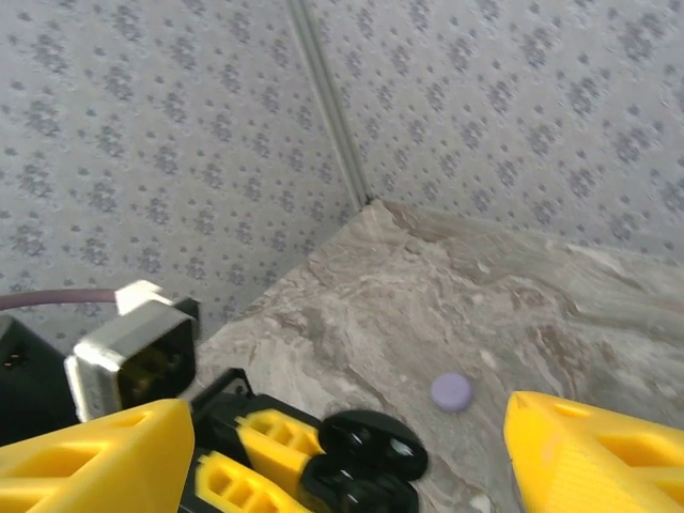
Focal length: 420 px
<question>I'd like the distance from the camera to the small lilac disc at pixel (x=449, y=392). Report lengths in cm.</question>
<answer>50.5 centimetres</answer>
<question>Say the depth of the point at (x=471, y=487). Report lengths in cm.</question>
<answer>43.2 centimetres</answer>
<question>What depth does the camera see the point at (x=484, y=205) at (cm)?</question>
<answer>76.8 centimetres</answer>
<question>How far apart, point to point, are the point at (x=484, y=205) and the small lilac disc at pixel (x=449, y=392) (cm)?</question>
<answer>39.3 centimetres</answer>
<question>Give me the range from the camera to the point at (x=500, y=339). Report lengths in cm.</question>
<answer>56.3 centimetres</answer>
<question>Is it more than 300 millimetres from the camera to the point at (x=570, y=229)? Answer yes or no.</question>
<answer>Yes</answer>
